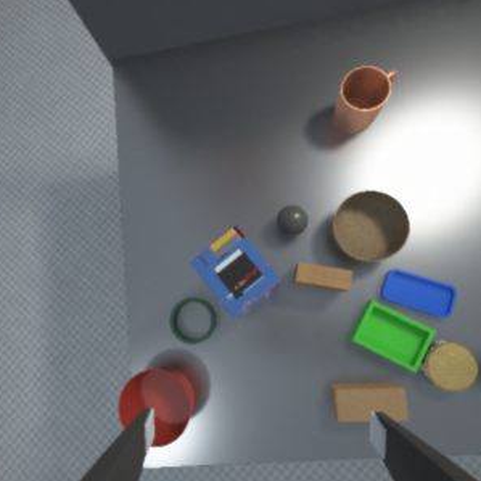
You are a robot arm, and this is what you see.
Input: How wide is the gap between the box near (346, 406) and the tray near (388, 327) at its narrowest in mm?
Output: 32
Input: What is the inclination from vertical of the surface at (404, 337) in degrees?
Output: 90
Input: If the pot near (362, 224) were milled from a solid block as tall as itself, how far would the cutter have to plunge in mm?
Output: 52
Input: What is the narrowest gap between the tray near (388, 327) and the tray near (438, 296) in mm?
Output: 15
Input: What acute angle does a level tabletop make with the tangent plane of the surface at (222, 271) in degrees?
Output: 0
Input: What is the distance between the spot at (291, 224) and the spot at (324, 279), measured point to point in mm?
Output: 117
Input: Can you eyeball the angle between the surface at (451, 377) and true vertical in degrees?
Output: 90
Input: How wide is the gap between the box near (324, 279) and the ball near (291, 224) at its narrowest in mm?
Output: 56
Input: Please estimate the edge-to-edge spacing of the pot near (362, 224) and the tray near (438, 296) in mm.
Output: 28
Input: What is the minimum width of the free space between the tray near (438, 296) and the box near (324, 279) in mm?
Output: 72
